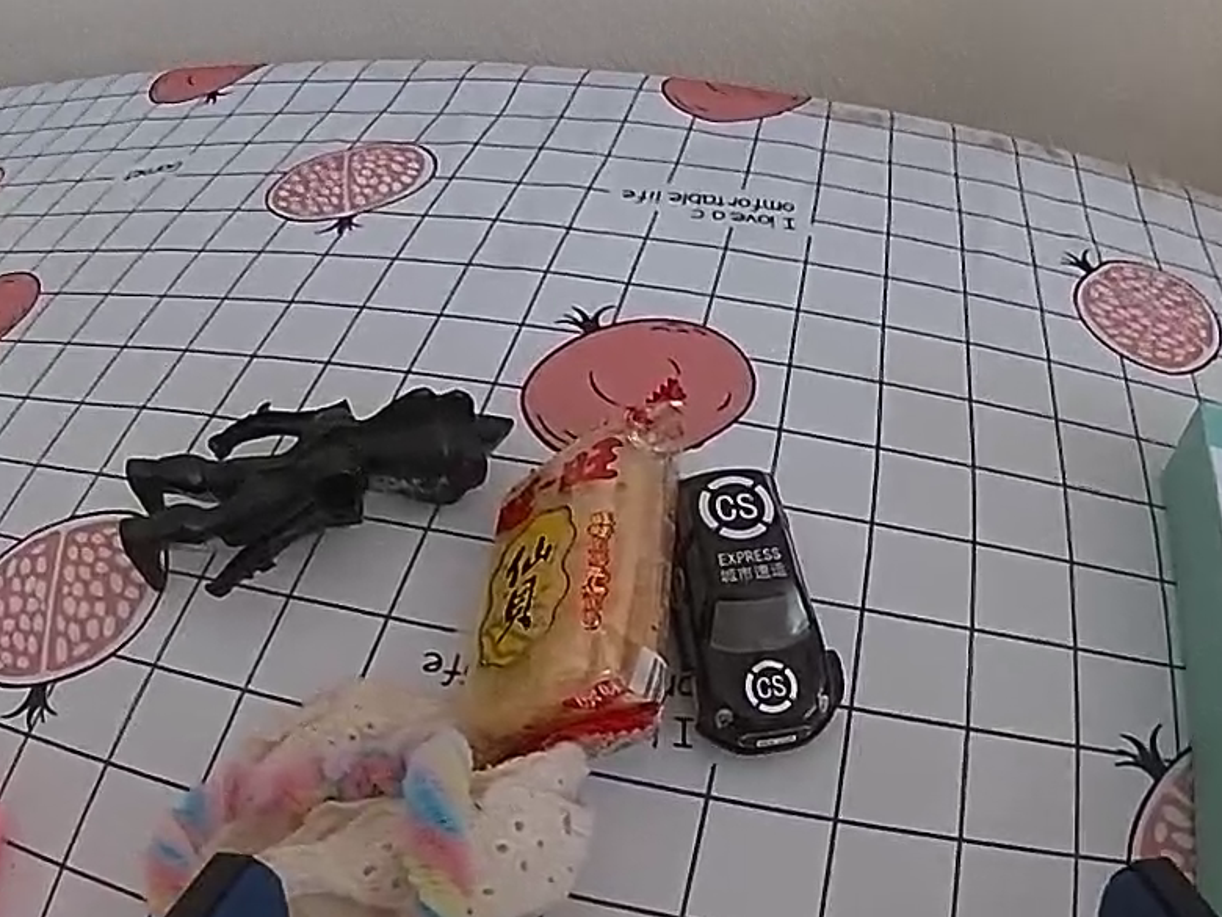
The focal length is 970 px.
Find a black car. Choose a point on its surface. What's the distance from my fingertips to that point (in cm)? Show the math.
Where the fingertips would meet: pixel (684, 841), depth: about 13.1 cm
Black car: pixel (765, 676), depth: about 21.0 cm
Forward = object depth - fingertip depth = 21.0 - 13.1 = 7.9 cm
Right of the fingertips: about 1.8 cm
Down from the fingertips: about -1.6 cm
Straight-line distance = sqrt(forward^2 + right^2 + down^2) = sqrt(7.9^2 + 1.8^2 + (-1.6)^2) = 8.3 cm
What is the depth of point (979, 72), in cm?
43.1
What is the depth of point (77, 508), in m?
0.254
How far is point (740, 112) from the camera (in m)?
0.396
